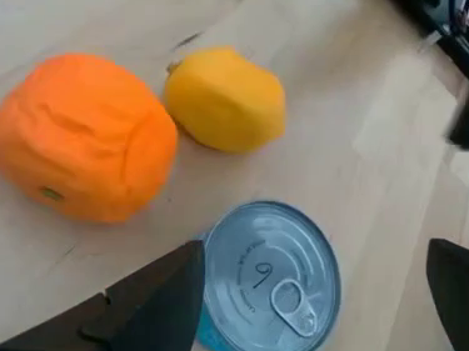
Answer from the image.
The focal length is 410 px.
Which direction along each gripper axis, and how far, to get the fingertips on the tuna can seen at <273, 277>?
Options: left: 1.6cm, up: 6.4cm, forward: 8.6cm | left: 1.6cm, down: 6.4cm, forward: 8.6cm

left: 1.6cm, down: 6.4cm, forward: 8.6cm

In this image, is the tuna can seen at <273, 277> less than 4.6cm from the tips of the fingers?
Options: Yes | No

No

